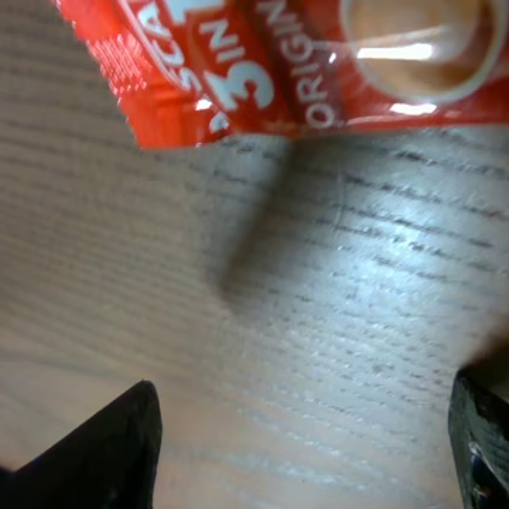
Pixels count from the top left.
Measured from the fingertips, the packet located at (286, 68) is 7 cm away.
